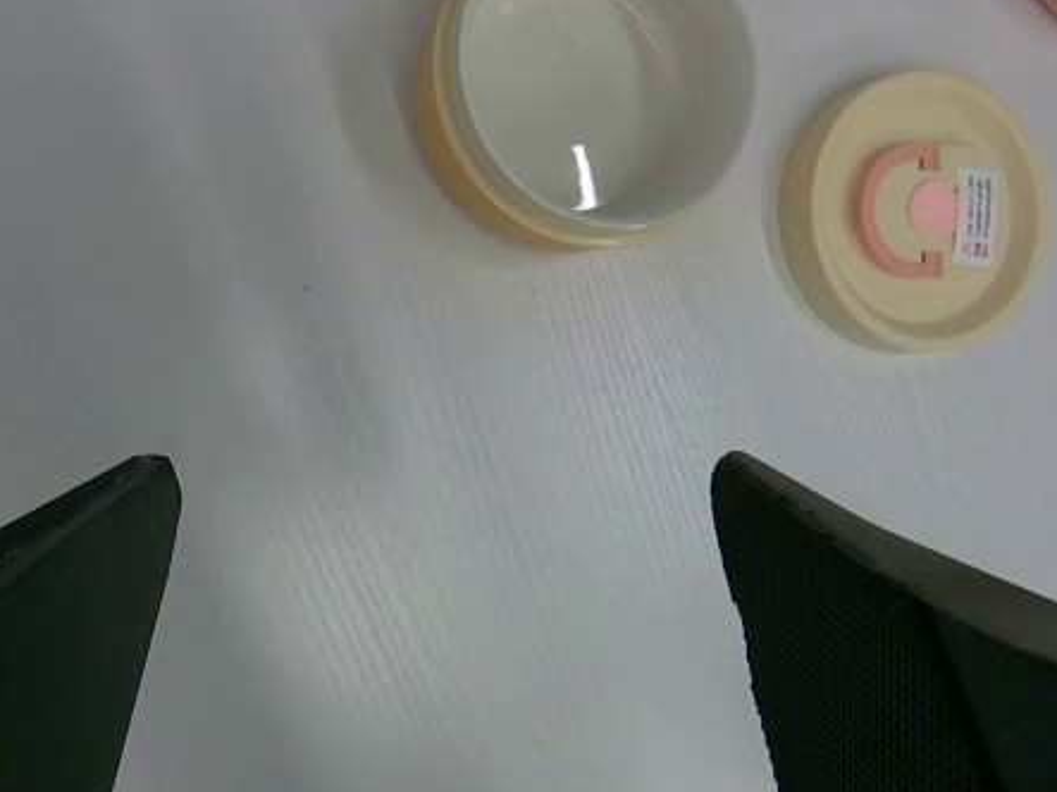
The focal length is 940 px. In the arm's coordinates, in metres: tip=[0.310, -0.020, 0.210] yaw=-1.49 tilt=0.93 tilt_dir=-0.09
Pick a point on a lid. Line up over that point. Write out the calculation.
Lid: at (912, 215)
Spot straight below the gripper: (326, 435)
Offset right in the image ≈ 0.234 m
Offset up in the image ≈ 0.086 m
Image right, in the arm's axes = (cos(yaw), sin(yaw)) = (cos(-1.49), sin(-1.49)) = (0.081, -0.997)
Image up, in the arm's axes = (-sin(yaw), cos(yaw)) = (0.997, 0.081)
Move = offset right × image right + offset up × image up = 0.234 × (0.081, -0.997) + 0.086 × (0.997, 0.081) = (0.105, -0.226) m
Target = tip + move = (0.310, -0.020) + (0.105, -0.226) = (0.415, -0.246) m
Distance to move = √(0.105² + (-0.226)²) = 0.249 m
Lined up before the move (within 0.02 m)? 0.249 ≥ 0.02, so no
